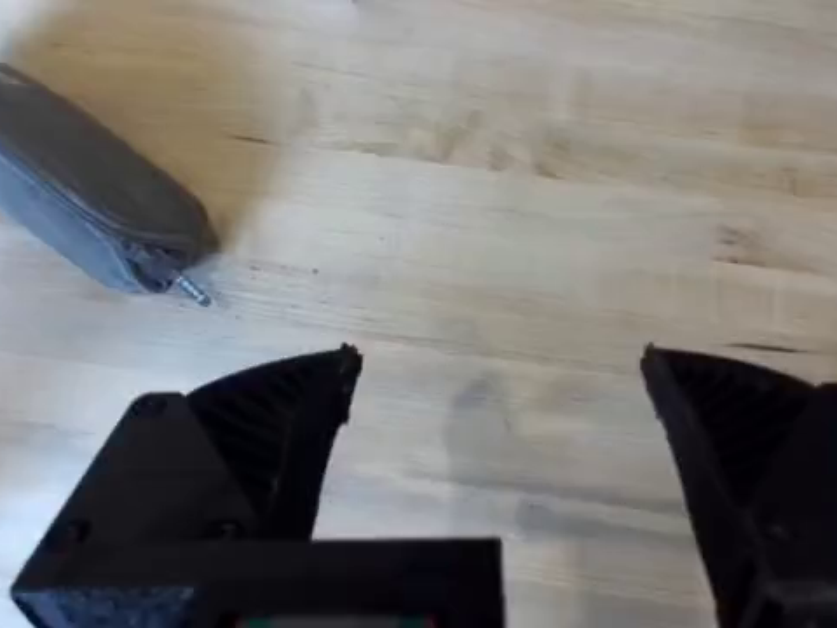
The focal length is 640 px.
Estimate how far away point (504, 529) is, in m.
0.432
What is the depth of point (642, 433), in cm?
44.0
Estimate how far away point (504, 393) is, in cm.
44.6
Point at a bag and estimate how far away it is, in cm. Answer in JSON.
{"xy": [70, 175], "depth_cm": 38.8}
